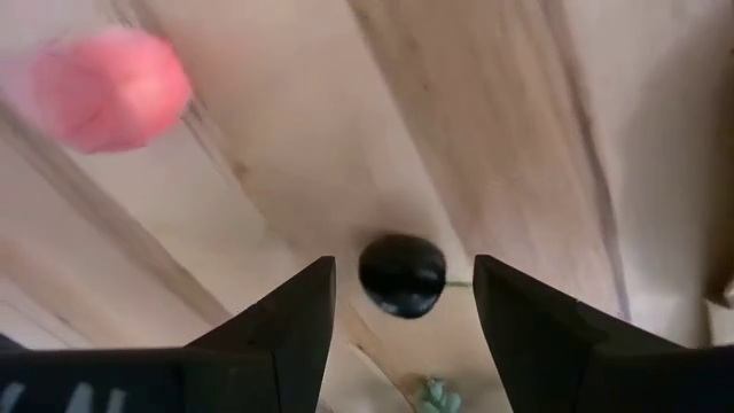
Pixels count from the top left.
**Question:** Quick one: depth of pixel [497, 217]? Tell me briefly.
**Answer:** Roughly 115 mm from the viewpoint.

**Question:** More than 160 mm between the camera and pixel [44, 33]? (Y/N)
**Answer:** N

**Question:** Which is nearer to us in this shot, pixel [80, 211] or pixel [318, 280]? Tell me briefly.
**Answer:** Should be pixel [318, 280].

